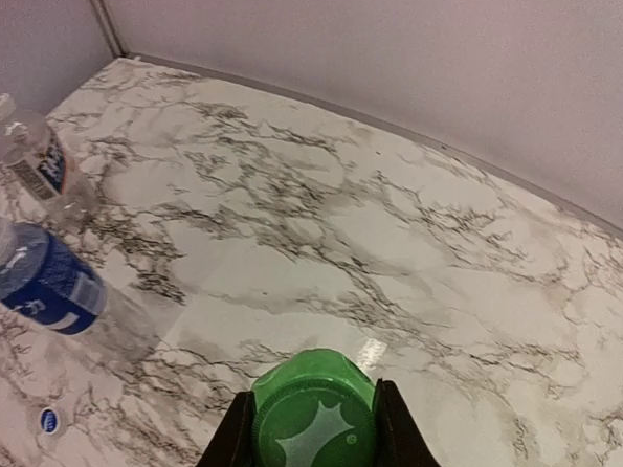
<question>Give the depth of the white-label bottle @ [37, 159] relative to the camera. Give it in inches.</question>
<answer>11.9 inches</answer>
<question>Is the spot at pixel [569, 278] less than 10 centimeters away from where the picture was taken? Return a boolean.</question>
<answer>False</answer>
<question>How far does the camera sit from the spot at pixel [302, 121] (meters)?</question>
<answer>0.478 meters</answer>
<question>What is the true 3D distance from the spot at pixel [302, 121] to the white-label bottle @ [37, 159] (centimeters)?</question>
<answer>33.9 centimeters</answer>
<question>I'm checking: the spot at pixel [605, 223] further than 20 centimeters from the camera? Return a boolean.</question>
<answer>True</answer>
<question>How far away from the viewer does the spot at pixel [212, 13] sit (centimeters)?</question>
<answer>48.4 centimeters</answer>
